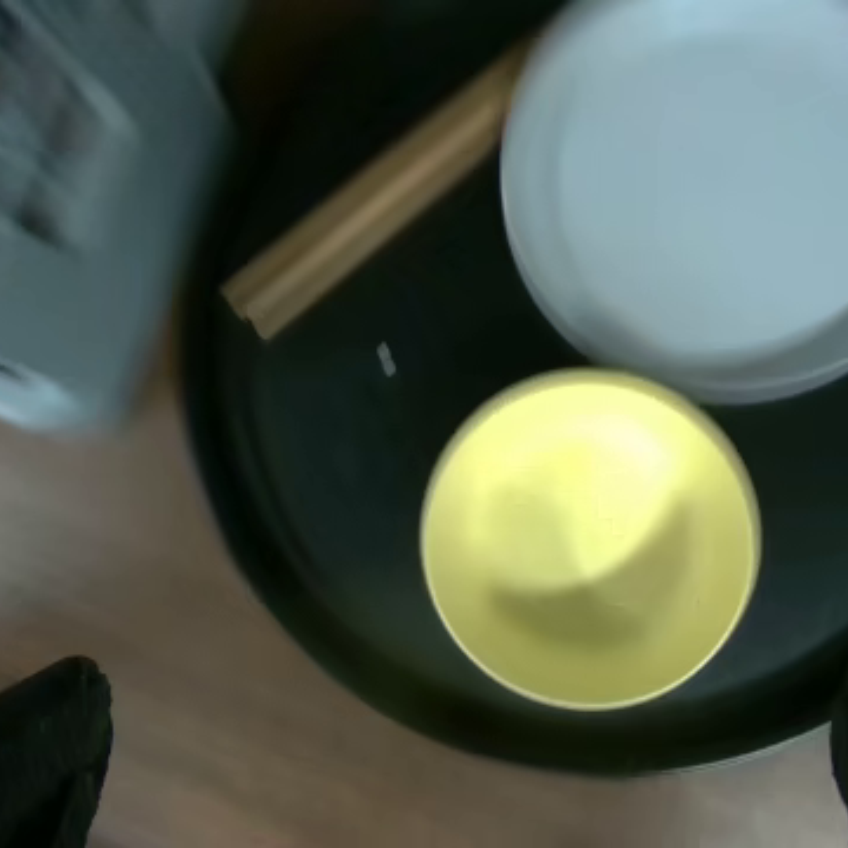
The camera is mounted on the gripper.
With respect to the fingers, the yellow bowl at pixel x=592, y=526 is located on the right.
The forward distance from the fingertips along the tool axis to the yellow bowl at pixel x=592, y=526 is 0.190 m.
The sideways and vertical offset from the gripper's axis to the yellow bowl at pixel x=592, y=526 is 0.049 m to the right and 0.094 m down.
